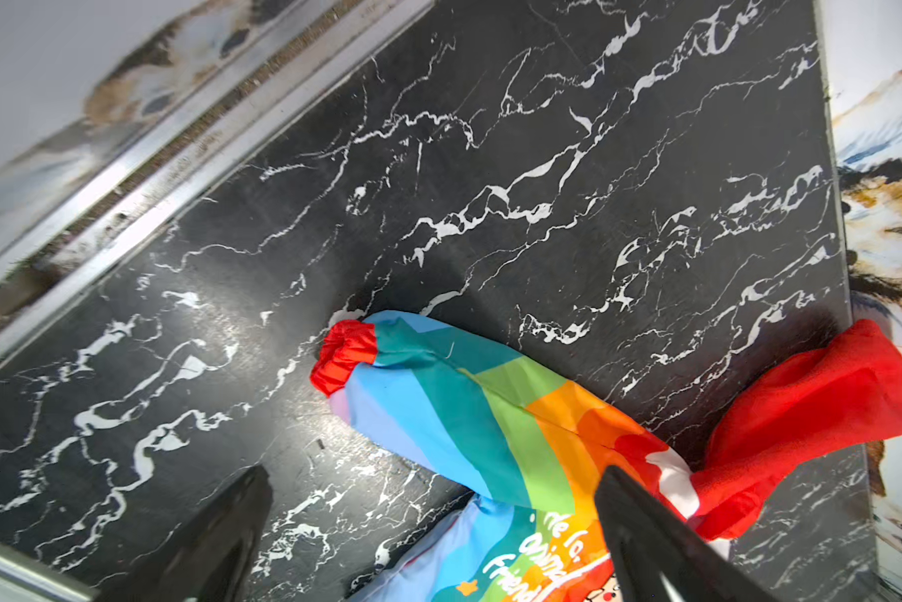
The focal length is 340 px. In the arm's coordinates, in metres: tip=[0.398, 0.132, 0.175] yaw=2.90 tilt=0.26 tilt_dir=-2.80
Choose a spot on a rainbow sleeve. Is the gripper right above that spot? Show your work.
Rainbow sleeve: pixel (433, 396)
Going straight down, the gripper lands at: (388, 293)
Gap right in the picture ~ 0.022 m
Gap up in the picture ~ -0.049 m
Picture right, in the arm's axes = (cos(yaw), sin(yaw)) = (cos(2.90), sin(2.90)) = (-0.971, 0.239)
Picture up, in the arm's axes = (-sin(yaw), cos(yaw)) = (-0.239, -0.971)
Move = gap right * picture right + gap up * picture up = 0.022 * (-0.971, 0.239) + (-0.049) * (-0.239, -0.971) = (-0.010, 0.053) m
New position = tip + move = (0.398, 0.132) + (-0.010, 0.053) = (0.388, 0.185) m
Distance to move = sqrt((-0.010)**2 + 0.053**2) = 0.054 m
Lined up (within 0.02 m)? 0.054 >= 0.02, so no
